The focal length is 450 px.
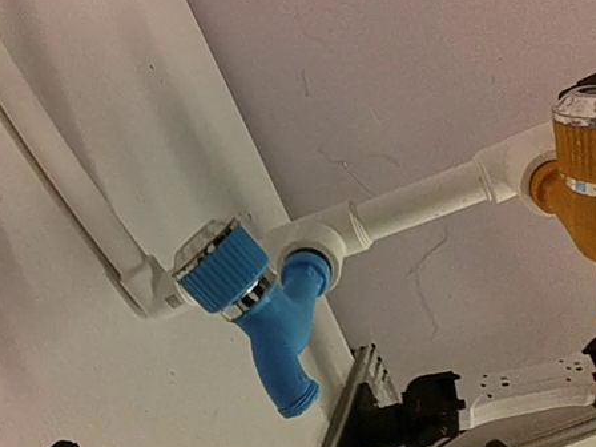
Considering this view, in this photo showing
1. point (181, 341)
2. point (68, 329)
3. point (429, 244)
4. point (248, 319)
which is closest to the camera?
point (248, 319)

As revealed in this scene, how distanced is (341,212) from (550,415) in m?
0.697

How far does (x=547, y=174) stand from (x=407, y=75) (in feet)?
1.599

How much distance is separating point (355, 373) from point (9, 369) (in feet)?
1.824

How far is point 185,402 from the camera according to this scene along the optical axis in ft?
1.120

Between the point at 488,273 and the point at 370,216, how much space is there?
0.489 m

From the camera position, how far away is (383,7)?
2.111ft

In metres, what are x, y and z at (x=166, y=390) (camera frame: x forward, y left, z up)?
(0.329, 0.103, -0.131)

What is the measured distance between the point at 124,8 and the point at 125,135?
208 mm

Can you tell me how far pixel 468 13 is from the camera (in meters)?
0.612

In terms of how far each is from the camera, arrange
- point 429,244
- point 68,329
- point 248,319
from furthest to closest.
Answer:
1. point 429,244
2. point 68,329
3. point 248,319

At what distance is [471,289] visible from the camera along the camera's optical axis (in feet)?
2.275

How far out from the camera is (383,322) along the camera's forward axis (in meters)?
0.740

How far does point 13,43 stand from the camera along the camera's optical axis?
1.011 feet

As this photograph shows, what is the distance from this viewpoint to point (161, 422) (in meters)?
0.308

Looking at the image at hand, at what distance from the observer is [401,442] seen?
0.542 meters

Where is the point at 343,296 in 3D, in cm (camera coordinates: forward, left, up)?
(74.5, -7.7, -12.0)

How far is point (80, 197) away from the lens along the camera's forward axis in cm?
30.8

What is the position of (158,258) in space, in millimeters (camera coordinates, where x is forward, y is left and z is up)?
(388, 123, -31)

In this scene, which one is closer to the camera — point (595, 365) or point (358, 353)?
point (595, 365)

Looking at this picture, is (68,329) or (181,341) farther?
(181,341)

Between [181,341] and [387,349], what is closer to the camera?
[181,341]

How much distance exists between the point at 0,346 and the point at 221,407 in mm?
215
